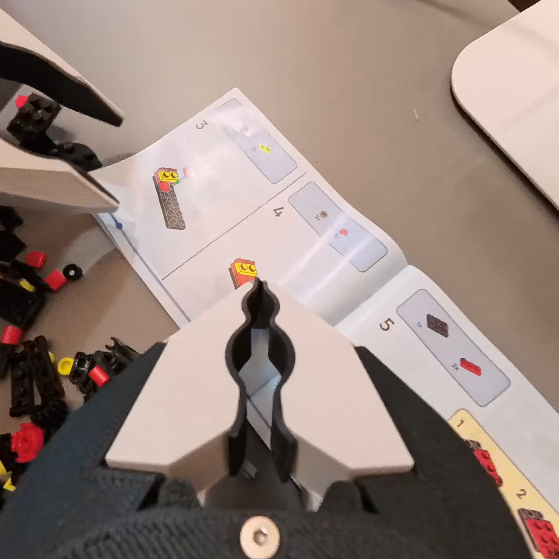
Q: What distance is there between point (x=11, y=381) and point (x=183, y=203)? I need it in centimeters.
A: 11 cm
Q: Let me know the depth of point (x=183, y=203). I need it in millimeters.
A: 166 mm
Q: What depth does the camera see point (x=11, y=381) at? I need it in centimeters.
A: 14 cm
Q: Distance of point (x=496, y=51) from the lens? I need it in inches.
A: 8 in
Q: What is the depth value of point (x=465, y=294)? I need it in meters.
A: 0.16 m
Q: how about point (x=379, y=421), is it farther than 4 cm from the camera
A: yes
